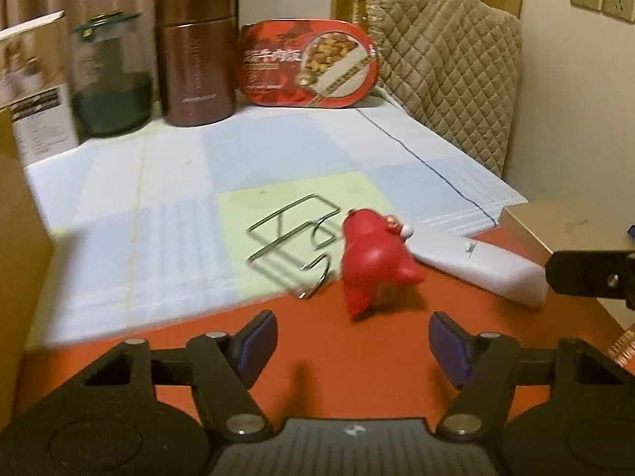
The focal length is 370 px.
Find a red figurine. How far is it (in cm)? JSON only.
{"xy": [375, 260], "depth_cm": 21.7}
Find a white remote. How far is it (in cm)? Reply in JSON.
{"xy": [484, 265], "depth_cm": 25.1}
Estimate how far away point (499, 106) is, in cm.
76.1
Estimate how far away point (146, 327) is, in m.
0.202
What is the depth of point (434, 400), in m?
0.182
